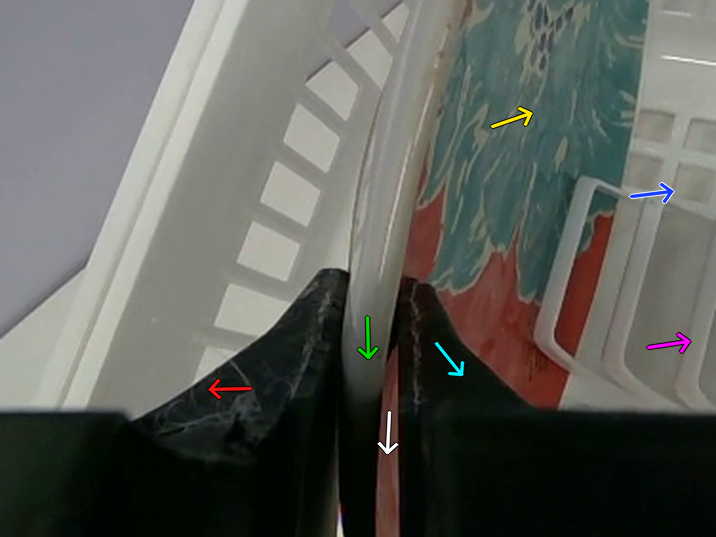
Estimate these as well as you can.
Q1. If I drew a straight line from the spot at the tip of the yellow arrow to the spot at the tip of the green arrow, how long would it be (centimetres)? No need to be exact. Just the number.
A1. 11

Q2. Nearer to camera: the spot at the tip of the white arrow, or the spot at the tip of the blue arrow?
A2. spot at the tip of the white arrow

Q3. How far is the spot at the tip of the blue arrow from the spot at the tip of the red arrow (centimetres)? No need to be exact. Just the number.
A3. 24

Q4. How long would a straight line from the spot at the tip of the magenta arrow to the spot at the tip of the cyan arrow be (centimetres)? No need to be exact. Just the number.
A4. 20

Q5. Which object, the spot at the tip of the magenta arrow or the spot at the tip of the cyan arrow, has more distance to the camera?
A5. spot at the tip of the magenta arrow

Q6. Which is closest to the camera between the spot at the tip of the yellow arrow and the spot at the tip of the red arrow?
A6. spot at the tip of the red arrow

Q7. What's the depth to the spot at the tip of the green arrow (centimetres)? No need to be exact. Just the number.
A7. 10

